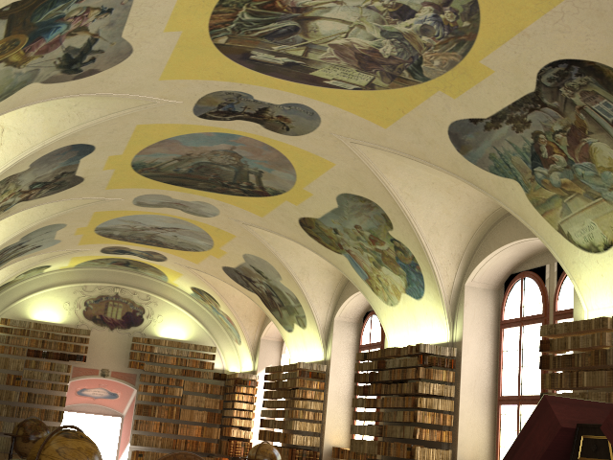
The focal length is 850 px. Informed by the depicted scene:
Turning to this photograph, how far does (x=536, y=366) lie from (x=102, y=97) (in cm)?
1011

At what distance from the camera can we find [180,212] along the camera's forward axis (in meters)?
24.2

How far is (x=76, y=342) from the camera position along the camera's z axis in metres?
32.6

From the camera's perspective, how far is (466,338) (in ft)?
61.8

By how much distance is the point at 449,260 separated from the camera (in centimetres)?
1893

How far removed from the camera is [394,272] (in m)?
20.5

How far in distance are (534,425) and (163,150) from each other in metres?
14.4

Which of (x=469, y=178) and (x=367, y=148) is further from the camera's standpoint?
(x=367, y=148)

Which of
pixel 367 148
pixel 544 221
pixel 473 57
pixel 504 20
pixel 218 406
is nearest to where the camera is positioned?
pixel 504 20

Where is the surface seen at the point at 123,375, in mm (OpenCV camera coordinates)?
(-7283, 5758, 33519)

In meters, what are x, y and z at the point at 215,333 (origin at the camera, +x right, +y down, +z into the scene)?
(-3.79, 4.26, 35.10)

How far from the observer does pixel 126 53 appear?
1275 centimetres

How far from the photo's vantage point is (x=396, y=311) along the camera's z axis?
70.0 ft

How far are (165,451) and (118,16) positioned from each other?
994 inches

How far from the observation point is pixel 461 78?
43.3ft

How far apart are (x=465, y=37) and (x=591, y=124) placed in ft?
7.48

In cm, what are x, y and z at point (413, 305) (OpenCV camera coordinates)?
(254, 179, 2042)

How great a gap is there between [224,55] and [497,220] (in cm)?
755

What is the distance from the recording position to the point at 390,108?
585 inches

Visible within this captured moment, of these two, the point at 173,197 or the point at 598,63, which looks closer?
the point at 598,63

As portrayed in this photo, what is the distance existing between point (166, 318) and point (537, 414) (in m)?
30.2

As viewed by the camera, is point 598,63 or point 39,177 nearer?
point 598,63

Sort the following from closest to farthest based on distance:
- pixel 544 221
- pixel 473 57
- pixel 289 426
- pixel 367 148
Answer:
1. pixel 473 57
2. pixel 544 221
3. pixel 367 148
4. pixel 289 426
